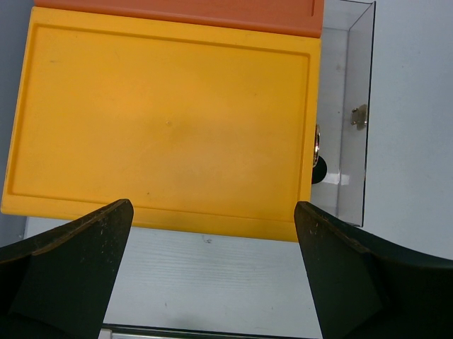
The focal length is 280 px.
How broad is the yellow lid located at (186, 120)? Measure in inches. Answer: 6.3 inches
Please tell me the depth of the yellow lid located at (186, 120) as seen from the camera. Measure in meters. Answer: 0.214 meters
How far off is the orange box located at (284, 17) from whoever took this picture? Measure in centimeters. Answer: 21.9 centimeters
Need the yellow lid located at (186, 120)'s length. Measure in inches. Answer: 8.8 inches
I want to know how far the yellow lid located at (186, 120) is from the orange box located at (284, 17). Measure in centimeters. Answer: 11.4 centimeters
